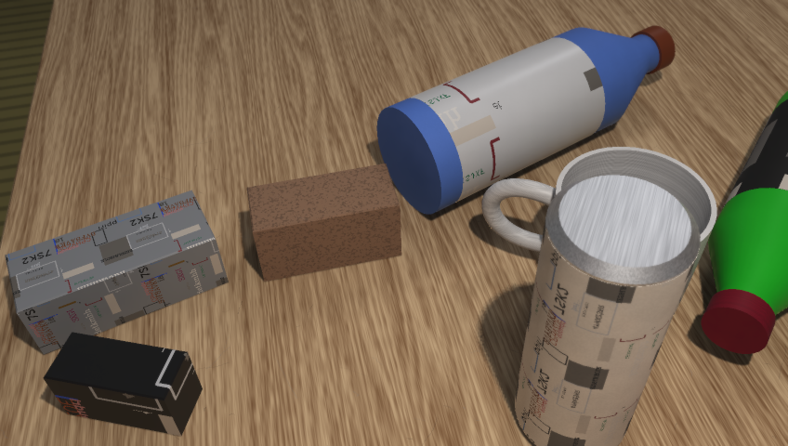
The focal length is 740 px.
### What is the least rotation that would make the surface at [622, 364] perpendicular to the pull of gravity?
About 90°.

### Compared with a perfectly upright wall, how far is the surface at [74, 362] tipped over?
About 90°.

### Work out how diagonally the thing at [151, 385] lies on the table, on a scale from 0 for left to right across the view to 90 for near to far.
About 12°.

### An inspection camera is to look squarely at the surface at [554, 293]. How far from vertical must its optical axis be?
About 90°.

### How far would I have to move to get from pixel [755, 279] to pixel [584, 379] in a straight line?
About 123 mm.

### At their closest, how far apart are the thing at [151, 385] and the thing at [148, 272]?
About 22 mm.

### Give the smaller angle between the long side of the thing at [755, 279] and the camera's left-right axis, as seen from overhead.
About 56°.

